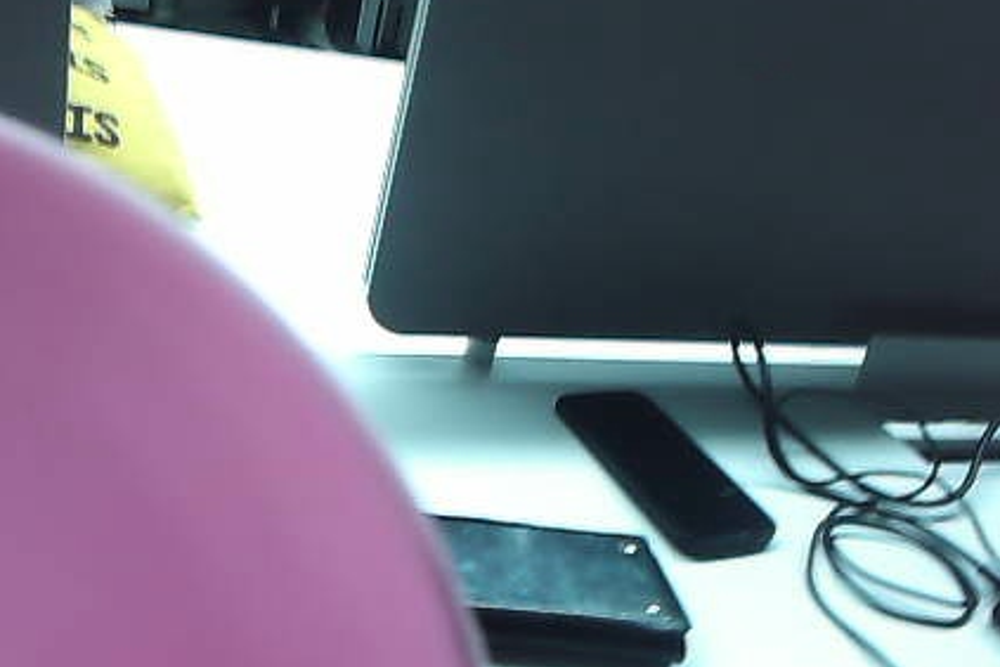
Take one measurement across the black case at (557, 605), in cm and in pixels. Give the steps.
Real span ≈ 7.6 cm
Opposite edges: (551, 666), (566, 530)
Apparent span = √((566 - 551)² + (666 - 530)²) = 137 px
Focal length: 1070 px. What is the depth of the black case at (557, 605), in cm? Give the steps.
Depth = focal length × real span / apparent span = 1070 × 7.6 / 137 = 59.4 cm
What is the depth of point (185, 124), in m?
1.061
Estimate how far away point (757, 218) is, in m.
0.788
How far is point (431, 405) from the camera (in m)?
0.730
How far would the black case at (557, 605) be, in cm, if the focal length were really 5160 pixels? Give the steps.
Depth = focal length × real span / apparent span = 5160 × 7.6 / 137 = 286.2 cm
